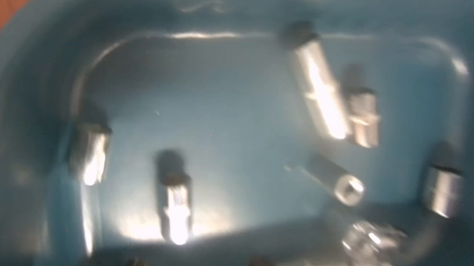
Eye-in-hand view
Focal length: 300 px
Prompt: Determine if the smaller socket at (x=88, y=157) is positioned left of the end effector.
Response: Yes.

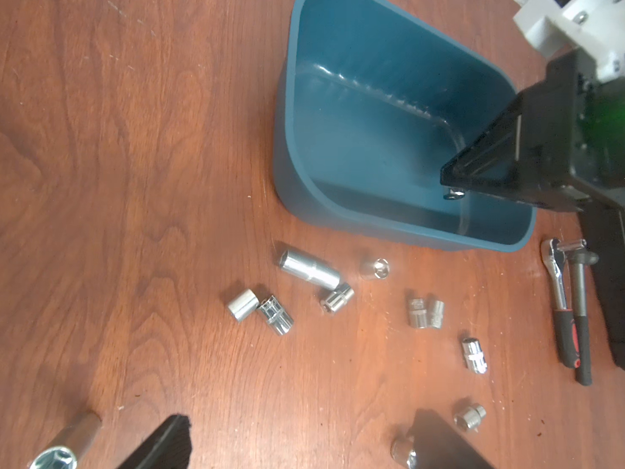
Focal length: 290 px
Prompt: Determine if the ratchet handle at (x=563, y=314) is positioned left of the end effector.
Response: No.

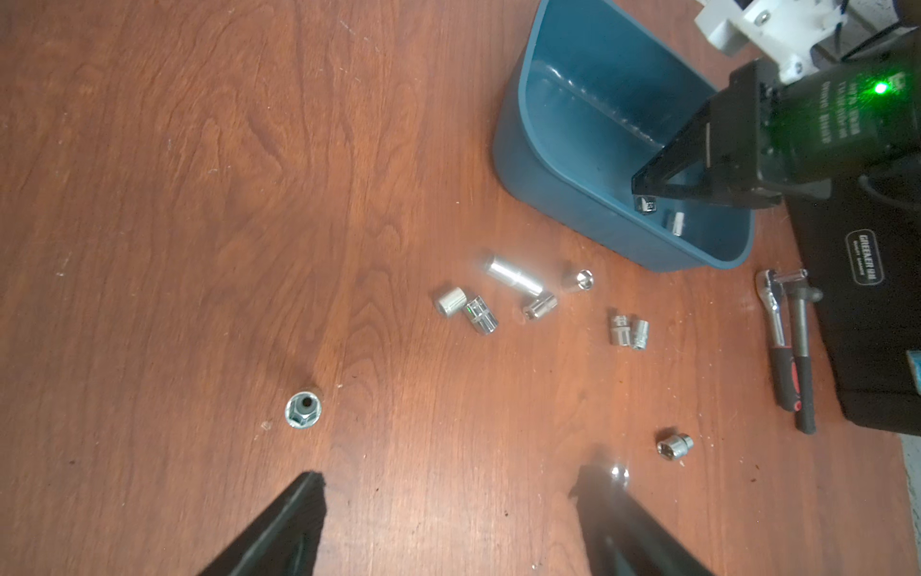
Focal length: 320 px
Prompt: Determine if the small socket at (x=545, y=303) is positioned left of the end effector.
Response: No.

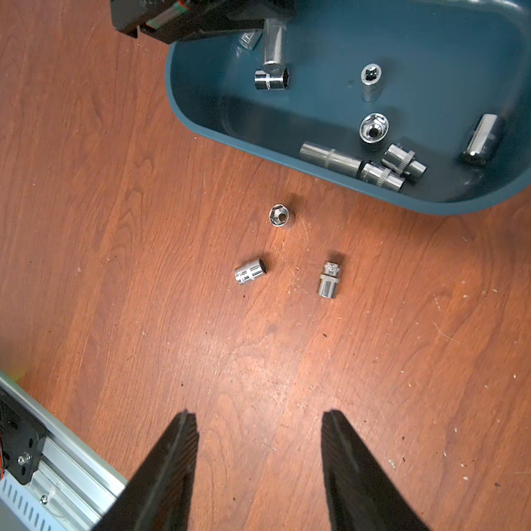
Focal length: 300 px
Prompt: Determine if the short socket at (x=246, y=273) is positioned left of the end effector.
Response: Yes.

